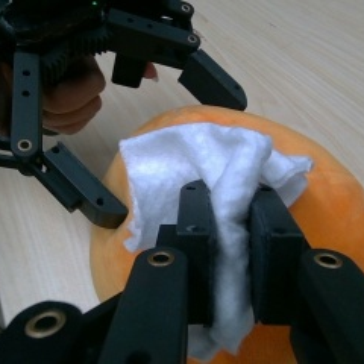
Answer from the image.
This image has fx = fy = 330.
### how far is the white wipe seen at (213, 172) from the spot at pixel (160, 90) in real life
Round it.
24 centimeters

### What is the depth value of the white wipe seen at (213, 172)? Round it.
10 centimeters

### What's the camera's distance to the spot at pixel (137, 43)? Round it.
17 centimeters

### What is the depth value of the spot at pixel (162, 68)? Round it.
34 centimeters

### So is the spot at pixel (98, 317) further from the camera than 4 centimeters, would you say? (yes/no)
yes

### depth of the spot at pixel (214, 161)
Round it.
10 centimeters

